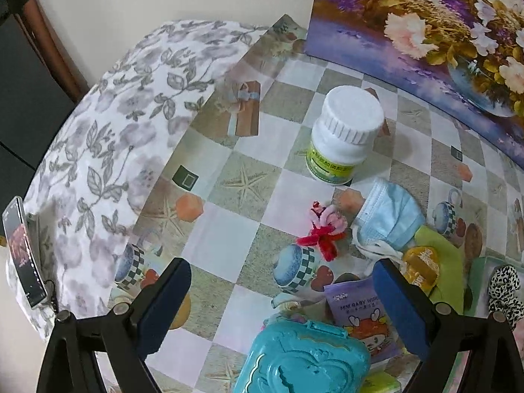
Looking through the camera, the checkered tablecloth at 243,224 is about 24 centimeters away.
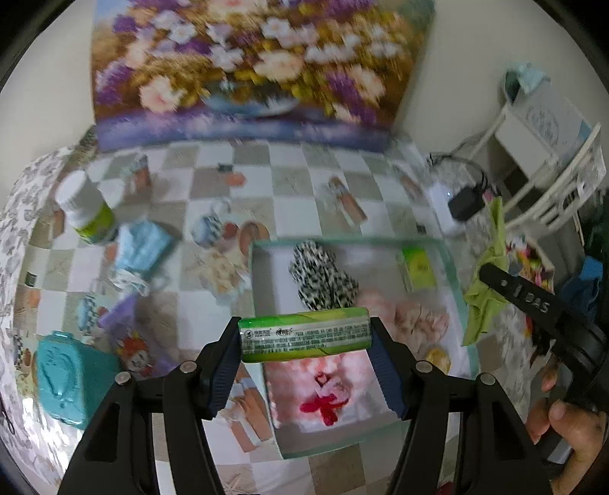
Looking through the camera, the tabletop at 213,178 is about 32 centimeters away.
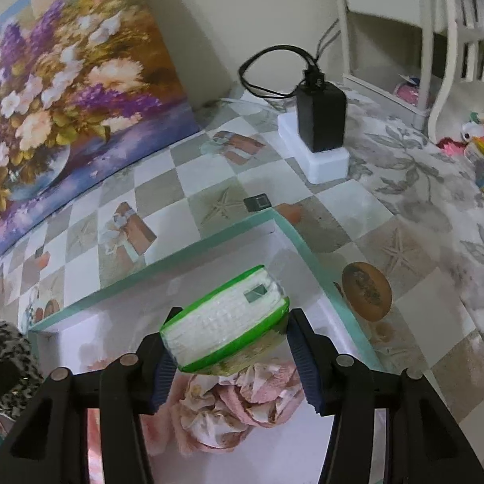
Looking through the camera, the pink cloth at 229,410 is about 13 centimeters away.
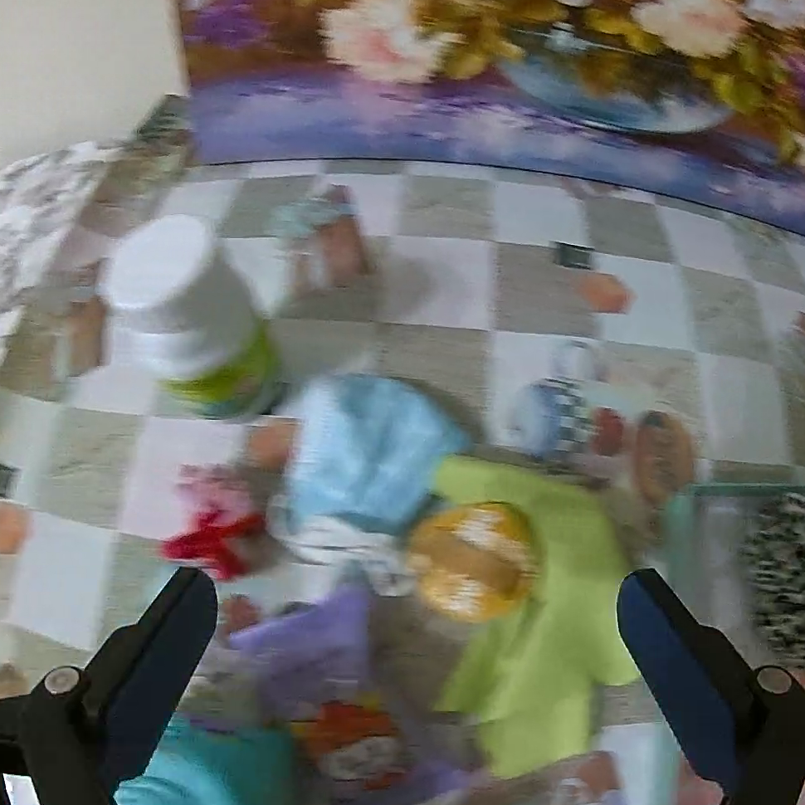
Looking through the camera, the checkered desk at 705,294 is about 29 centimeters away.
